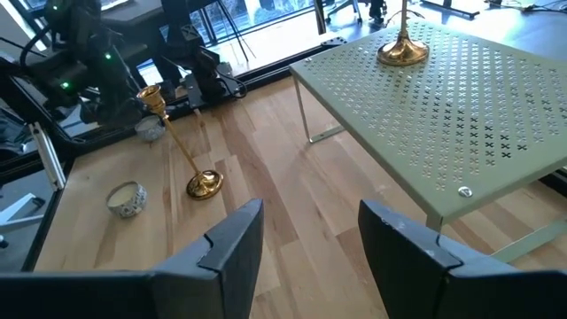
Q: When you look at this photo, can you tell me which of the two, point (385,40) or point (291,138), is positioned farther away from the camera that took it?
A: I'd go with point (291,138).
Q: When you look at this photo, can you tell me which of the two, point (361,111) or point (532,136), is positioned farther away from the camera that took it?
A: I'd go with point (361,111).
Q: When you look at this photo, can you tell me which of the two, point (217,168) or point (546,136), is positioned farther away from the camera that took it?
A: I'd go with point (217,168).
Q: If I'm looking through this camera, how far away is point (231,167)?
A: 0.534 m, roughly.
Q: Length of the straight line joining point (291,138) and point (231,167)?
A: Roughly 0.127 m in a straight line.
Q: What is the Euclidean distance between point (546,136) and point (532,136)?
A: Somewhere around 0.010 m.
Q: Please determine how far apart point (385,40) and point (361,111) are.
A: Close to 0.182 m.
